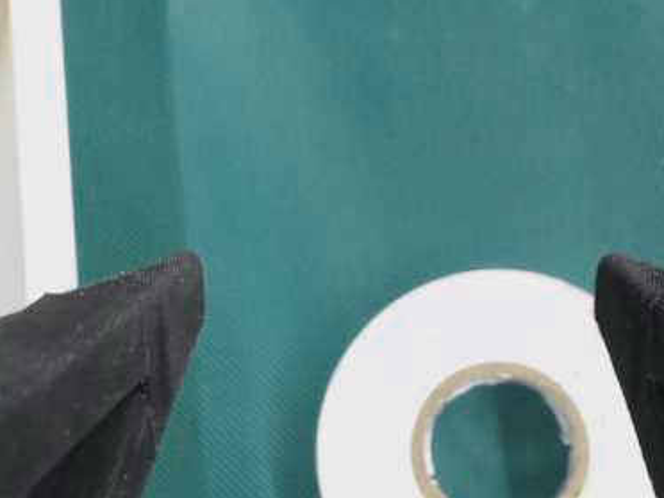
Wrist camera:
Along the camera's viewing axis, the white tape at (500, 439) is 25 cm out.
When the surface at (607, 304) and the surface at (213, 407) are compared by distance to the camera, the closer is the surface at (607, 304).
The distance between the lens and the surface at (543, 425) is 25 cm.
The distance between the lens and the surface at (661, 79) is 26 cm.
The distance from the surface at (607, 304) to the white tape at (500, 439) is 10 cm.
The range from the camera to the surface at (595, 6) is 27 cm.
